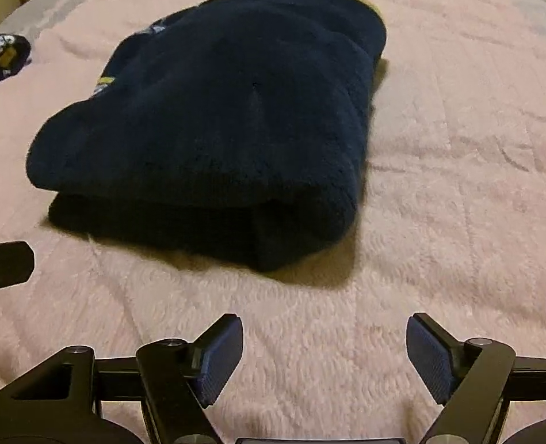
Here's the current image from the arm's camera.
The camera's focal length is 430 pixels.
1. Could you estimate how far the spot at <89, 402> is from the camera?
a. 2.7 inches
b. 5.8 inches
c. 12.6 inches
a.
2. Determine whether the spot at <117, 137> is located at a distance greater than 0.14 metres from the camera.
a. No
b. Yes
b.
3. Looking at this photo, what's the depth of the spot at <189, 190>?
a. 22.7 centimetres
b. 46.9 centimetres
a.
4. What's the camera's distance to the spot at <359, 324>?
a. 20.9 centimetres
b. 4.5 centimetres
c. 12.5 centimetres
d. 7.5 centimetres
a.
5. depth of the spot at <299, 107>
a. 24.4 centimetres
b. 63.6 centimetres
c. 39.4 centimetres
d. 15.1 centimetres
a.
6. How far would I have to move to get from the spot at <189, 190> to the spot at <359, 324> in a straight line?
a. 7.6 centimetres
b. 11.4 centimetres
b.
